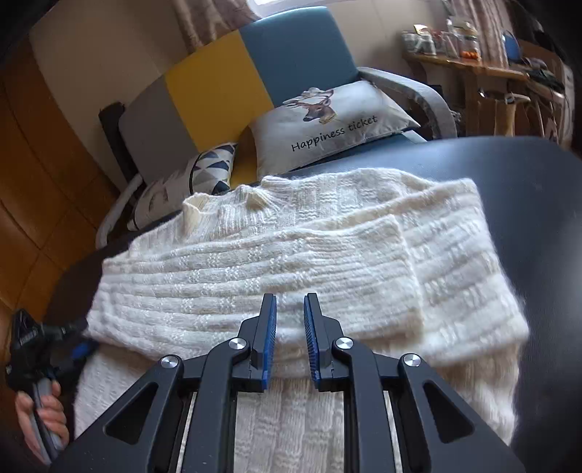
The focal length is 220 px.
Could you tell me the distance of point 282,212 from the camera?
224mm

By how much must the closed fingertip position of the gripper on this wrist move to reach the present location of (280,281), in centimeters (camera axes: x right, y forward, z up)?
(-0.6, 2.1, 1.1)

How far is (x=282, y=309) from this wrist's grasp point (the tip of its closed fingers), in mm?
11

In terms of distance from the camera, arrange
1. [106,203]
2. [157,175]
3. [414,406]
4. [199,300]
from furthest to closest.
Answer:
1. [106,203]
2. [157,175]
3. [199,300]
4. [414,406]

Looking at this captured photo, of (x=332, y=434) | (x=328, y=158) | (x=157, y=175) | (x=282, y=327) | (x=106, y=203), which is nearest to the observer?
(x=332, y=434)

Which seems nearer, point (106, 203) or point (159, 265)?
point (159, 265)

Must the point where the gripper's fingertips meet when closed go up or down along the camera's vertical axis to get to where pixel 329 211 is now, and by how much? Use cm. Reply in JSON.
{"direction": "up", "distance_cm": 6.6}

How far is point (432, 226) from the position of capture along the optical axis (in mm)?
135

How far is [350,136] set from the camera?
1.954 feet

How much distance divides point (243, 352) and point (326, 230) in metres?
0.12

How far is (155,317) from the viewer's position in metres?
0.17

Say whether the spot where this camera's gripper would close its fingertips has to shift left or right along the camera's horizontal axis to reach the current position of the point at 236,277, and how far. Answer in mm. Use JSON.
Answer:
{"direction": "left", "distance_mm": 41}

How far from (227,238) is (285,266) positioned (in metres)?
0.10

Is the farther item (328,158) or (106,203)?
(106,203)

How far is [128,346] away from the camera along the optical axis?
15.7 cm

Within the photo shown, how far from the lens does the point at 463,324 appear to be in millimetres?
87

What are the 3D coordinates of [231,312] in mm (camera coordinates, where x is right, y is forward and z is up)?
(-39, 149, -48)

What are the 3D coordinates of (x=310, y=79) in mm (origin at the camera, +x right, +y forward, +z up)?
(87, 697, 631)

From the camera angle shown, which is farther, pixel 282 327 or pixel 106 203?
pixel 106 203

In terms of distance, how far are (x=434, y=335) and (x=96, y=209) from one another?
170.0 centimetres

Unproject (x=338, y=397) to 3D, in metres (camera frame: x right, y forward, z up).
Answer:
(0.028, 0.101, -0.085)

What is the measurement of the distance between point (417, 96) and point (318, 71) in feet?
1.48

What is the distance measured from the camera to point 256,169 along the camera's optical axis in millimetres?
763

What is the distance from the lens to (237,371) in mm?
70

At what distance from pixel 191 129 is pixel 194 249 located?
0.85 meters

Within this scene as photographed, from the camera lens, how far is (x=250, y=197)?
9.85 inches

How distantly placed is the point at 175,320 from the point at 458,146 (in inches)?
14.03
